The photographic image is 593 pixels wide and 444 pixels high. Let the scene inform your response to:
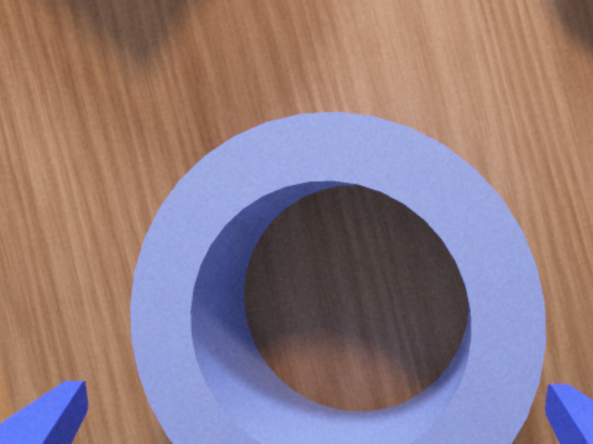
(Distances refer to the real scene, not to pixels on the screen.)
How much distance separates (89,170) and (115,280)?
4.1 centimetres

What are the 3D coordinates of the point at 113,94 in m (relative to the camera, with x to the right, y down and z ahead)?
(-0.065, -0.046, 0.247)

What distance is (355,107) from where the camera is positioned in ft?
0.743

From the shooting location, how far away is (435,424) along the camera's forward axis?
0.176m

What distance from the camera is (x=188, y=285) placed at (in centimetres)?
19.0

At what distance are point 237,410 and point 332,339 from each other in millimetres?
47

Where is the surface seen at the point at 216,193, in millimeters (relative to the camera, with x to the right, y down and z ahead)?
(-22, -8, 188)

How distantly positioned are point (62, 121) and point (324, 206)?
0.102m

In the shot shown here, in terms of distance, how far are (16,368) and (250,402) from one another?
0.345ft

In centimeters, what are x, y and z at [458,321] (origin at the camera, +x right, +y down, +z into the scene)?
(5.3, 3.2, 22.1)

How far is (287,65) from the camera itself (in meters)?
0.231

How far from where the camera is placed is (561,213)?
8.36 inches

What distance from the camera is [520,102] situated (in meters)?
0.214

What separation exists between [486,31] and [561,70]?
0.027 meters

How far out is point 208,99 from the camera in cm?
23.8

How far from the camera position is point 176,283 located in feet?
0.628

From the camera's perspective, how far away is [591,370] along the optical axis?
8.33 inches
